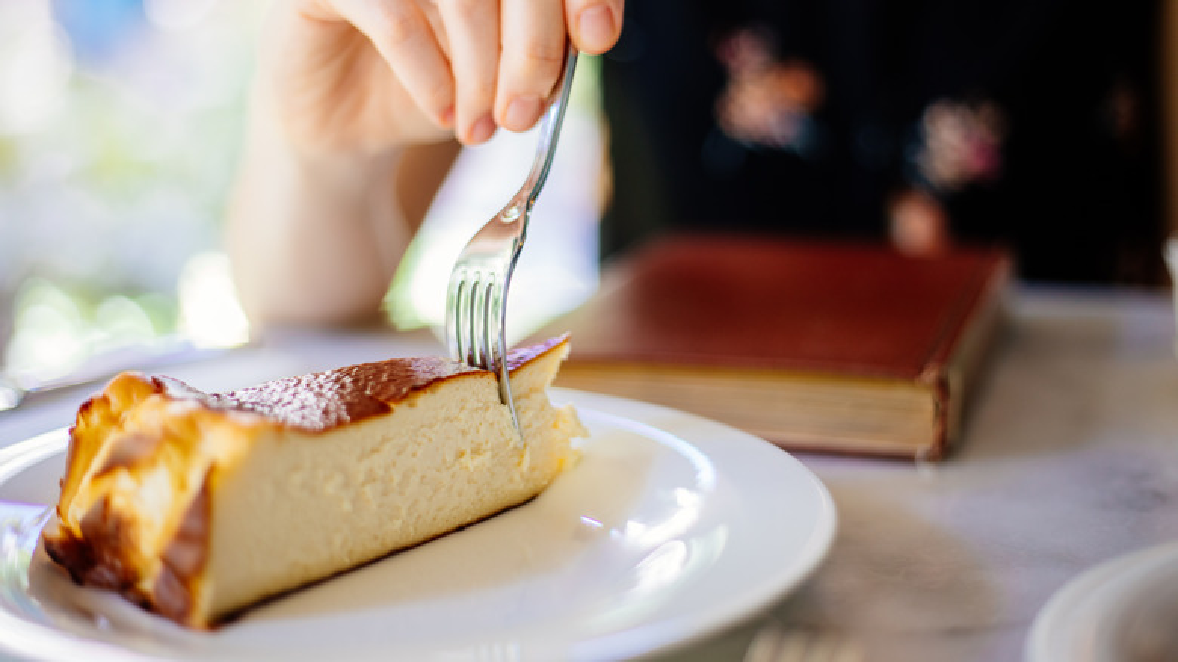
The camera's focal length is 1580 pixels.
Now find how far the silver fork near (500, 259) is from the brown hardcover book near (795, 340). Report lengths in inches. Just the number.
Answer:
5.1
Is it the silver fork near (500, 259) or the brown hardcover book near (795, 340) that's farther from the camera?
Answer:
brown hardcover book
